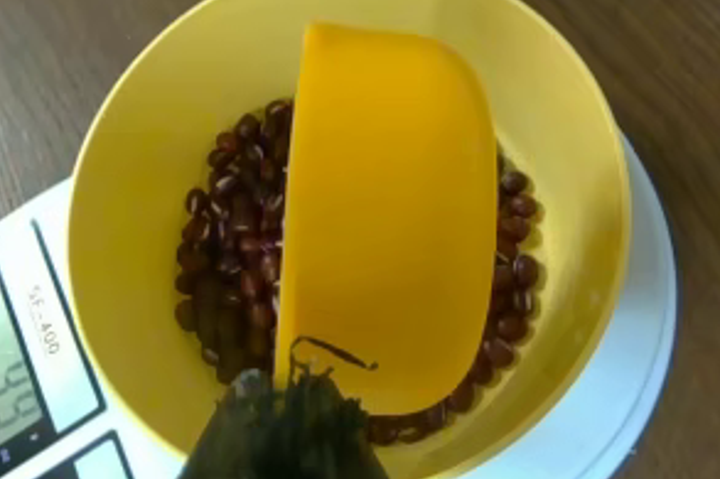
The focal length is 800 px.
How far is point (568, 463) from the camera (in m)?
0.18
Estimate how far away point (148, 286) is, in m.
0.19
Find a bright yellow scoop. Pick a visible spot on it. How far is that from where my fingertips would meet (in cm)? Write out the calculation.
Where the fingertips would meet: at (291, 414), depth: about 9.5 cm
Bright yellow scoop: at (389, 212), depth: about 12.2 cm
Forward = object depth - fingertip depth = 12.2 - 9.5 = 2.7 cm
Right of the fingertips: about 1.5 cm
Down from the fingertips: about -2.1 cm
Distance = sqrt(forward^2 + right^2 + down^2) = sqrt(2.7^2 + 1.5^2 + (-2.1)^2) = 3.7 cm
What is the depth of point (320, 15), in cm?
20.0
